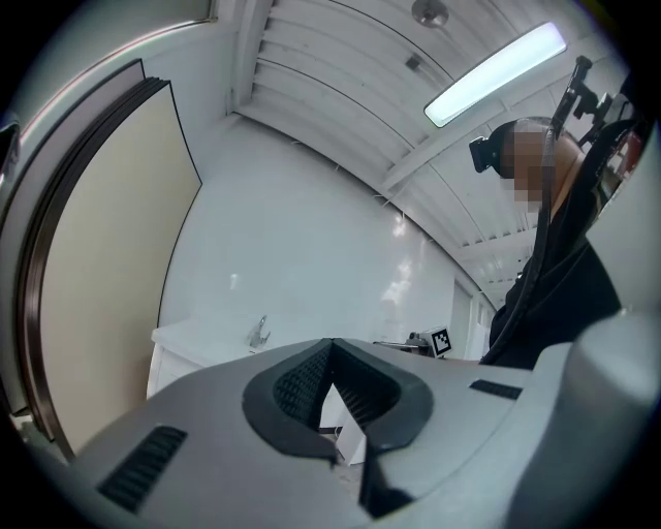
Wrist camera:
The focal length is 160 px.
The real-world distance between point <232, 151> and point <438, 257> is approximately 3.2 m.
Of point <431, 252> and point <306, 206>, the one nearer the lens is point <306, 206>.
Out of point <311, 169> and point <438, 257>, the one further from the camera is point <438, 257>.
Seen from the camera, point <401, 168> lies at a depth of 1.4 m.
